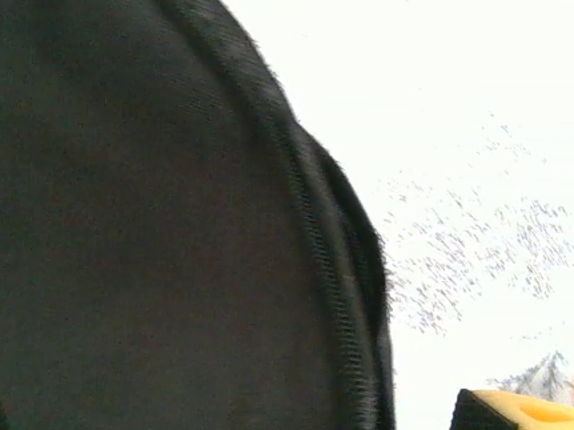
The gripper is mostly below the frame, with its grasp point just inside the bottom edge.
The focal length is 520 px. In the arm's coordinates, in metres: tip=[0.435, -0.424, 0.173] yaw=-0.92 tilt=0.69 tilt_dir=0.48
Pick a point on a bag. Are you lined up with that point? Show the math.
Bag: pixel (71, 212)
Spot straight below the gripper: (207, 393)
Error right in the image ≈ -0.038 m
Error up in the image ≈ 0.052 m
Image right, in the arm's axes = (cos(yaw), sin(yaw)) = (cos(-0.92), sin(-0.92)) = (0.606, -0.796)
Image up, in the arm's axes = (-sin(yaw), cos(yaw)) = (0.796, 0.606)
Move = error right · image right + error up · image up = -0.038 · (0.606, -0.796) + 0.052 · (0.796, 0.606) = (0.018, 0.062) m
Goal = tip + move = (0.435, -0.424) + (0.018, 0.062) = (0.453, -0.362) m
Distance to move = √(0.018² + 0.062²) = 0.065 m
Lined up (within 0.02 m)? 0.065 ≥ 0.02, so no
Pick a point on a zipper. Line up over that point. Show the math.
Zipper: pixel (325, 229)
Spot straight below the gripper: (207, 393)
Error right in the image ≈ 0.032 m
Error up in the image ≈ 0.044 m
Image right, in the arm's axes = (cos(yaw), sin(yaw)) = (cos(-0.92), sin(-0.92)) = (0.606, -0.796)
Image up, in the arm's axes = (-sin(yaw), cos(yaw)) = (0.796, 0.606)
Move = error right · image right + error up · image up = 0.032 · (0.606, -0.796) + 0.044 · (0.796, 0.606) = (0.054, 0.001) m
Goal = tip + move = (0.435, -0.424) + (0.054, 0.001) = (0.489, -0.423) m
Distance to move = √(0.054² + 0.001²) = 0.054 m
Lined up before the move (within 0.02 m)? 0.054 ≥ 0.02, so no
